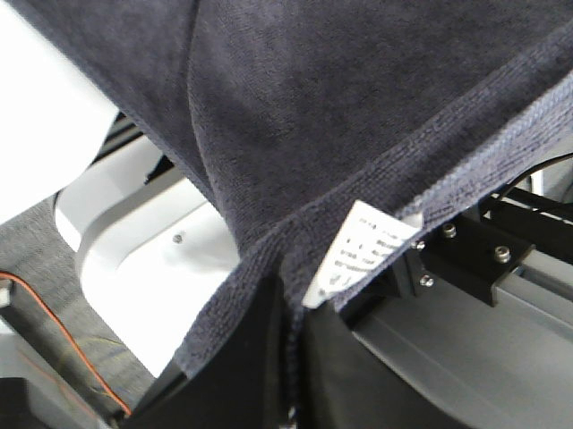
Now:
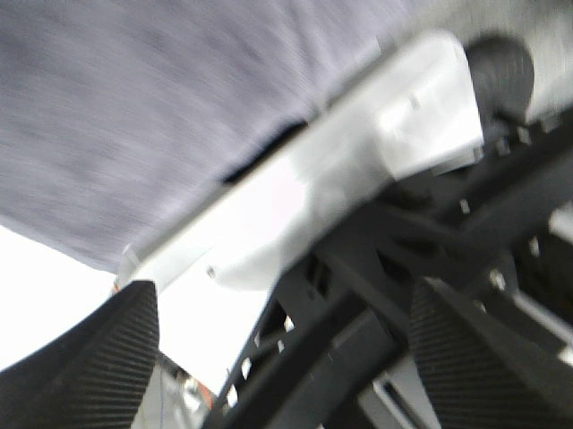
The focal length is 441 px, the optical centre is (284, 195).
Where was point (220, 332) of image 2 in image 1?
[187, 313]
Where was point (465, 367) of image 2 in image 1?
on the gripper
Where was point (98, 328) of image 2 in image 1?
on the gripper
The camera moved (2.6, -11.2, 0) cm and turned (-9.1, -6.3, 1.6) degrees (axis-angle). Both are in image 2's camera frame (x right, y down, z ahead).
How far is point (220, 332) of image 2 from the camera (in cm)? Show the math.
In image 1: (187, 313)
Lens distortion: small
Without the rotation = (187, 313) rotated by (9.1, 6.3, -1.6) degrees = (241, 241)
Disparity in y = 241 - 332 = -91 px
Pixels from centre = 241 - 195 = 46 px
Depth = (focal length · move down - pixels from centre · move ahead) / disparity = (441 · (-11.2) - 46 · 0) / (-91) = (-4939.2 - 0) / (-91) = -4939.2 / (-91) = 54.3 cm
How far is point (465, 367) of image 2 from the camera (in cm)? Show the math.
In image 1: it moves with the camera, so can't triangulate
Depth by eye ≈ 9.2 cm
